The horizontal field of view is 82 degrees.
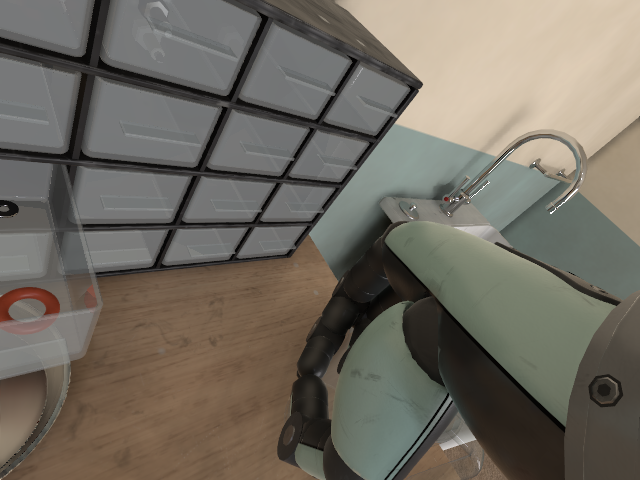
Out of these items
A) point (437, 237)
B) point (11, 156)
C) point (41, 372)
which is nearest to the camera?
point (437, 237)

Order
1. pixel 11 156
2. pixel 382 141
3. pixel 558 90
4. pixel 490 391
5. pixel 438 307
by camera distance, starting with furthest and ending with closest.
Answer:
pixel 558 90 → pixel 382 141 → pixel 11 156 → pixel 438 307 → pixel 490 391

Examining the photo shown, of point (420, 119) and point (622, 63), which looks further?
point (622, 63)

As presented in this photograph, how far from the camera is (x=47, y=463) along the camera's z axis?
0.858ft

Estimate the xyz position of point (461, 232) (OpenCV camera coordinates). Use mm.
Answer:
(42, -2, 109)

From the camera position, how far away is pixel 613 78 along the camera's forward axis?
3.645 ft

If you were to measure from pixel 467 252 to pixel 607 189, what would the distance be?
6.746 feet

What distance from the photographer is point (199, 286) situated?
432 millimetres

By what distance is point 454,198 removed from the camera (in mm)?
1067

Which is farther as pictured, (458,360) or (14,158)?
(14,158)

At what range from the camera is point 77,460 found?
0.890ft

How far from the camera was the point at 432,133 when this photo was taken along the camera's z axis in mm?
837

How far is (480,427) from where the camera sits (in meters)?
0.065

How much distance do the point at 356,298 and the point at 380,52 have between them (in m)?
0.297

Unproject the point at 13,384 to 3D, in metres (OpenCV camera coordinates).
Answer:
(-0.228, 0.107, 0.271)

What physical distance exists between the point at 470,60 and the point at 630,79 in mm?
896

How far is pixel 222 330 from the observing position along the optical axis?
410mm

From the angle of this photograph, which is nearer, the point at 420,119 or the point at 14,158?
the point at 14,158

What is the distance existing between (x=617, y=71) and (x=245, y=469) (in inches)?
55.38

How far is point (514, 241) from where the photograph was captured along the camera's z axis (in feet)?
6.448

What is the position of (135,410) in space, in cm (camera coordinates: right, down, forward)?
(-15.8, 14.6, 31.3)

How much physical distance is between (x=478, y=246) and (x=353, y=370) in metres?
0.045

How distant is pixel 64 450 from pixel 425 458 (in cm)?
37.8
